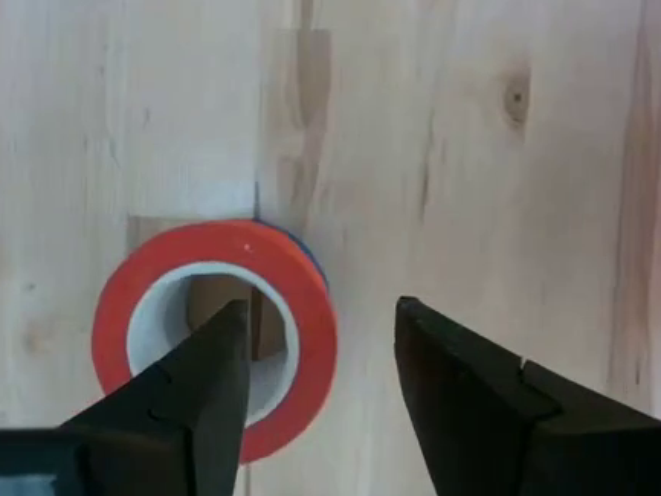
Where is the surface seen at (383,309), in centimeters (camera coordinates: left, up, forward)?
(-1.8, -2.1, 17.1)

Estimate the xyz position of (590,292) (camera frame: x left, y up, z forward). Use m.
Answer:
(-0.086, -0.015, 0.173)

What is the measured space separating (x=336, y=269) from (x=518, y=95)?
0.082m

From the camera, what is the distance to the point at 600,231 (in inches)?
6.75

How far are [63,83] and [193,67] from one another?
0.147ft

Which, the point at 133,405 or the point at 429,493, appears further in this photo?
the point at 429,493

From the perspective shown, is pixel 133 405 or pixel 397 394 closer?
pixel 133 405

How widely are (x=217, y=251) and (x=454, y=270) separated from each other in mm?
86

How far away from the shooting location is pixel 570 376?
6.92 inches

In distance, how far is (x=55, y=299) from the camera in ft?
0.545

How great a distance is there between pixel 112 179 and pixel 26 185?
3.1 centimetres

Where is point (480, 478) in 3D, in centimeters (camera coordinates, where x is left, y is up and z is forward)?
(-2.1, -3.3, 7.4)

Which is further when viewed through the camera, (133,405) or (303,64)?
(303,64)

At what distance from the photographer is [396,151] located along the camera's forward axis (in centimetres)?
16.6

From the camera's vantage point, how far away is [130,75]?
0.526 ft

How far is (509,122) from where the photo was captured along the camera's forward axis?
0.548 ft

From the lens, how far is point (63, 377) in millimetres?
169

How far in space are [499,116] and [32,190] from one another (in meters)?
0.159

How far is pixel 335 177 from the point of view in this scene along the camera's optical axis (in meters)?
0.166

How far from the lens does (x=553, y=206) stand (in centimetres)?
17.0
